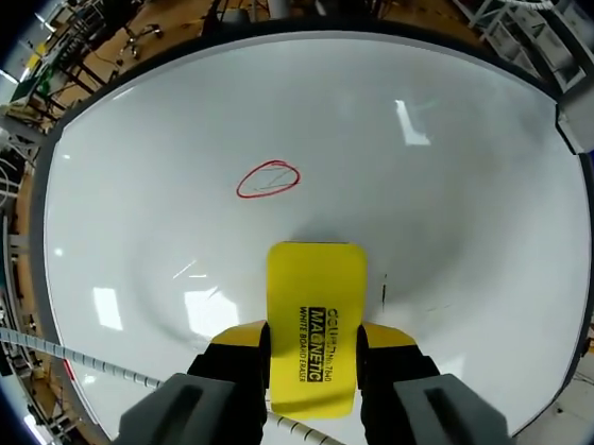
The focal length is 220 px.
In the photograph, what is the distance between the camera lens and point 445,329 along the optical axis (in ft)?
0.430

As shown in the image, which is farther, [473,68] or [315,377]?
[473,68]

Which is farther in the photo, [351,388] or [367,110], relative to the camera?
[367,110]

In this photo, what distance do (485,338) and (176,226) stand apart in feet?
0.908

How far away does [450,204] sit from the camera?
140mm

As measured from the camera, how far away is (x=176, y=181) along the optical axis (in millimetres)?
156

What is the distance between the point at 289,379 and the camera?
0.094 meters

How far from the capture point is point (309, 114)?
15.3cm

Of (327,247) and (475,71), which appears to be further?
(475,71)

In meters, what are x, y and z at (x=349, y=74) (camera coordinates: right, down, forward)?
(0.041, -0.124, 0.154)

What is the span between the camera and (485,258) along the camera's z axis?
133 mm

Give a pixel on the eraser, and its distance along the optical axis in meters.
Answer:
[316,324], 0.097 meters

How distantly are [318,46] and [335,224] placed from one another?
0.542 feet

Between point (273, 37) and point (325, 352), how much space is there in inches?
10.11

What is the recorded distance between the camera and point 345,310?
0.098 metres

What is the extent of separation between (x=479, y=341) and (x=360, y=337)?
0.143m

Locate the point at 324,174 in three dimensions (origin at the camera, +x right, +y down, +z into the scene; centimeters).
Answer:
(1.8, -3.2, 14.8)

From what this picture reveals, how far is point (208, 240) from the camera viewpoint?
15.0cm
